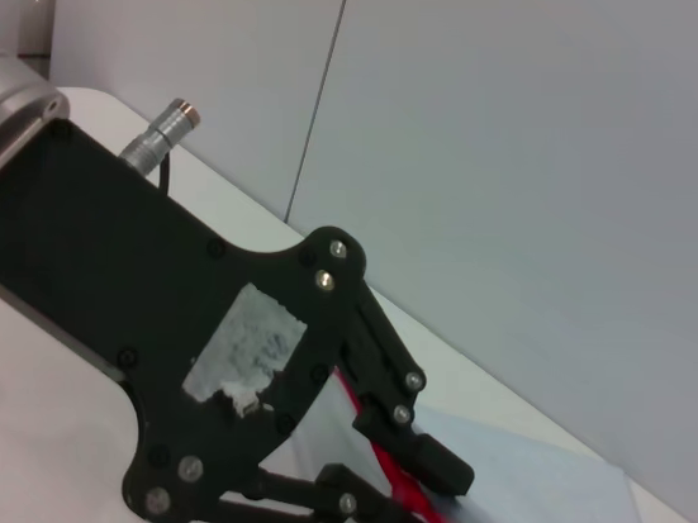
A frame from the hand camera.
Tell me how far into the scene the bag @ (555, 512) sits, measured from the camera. Approximately 41.2 cm.
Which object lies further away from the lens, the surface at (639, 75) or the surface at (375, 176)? The surface at (375, 176).
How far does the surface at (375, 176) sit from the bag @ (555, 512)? Approximately 26.2 cm.
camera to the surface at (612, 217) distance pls Approximately 44.0 cm.
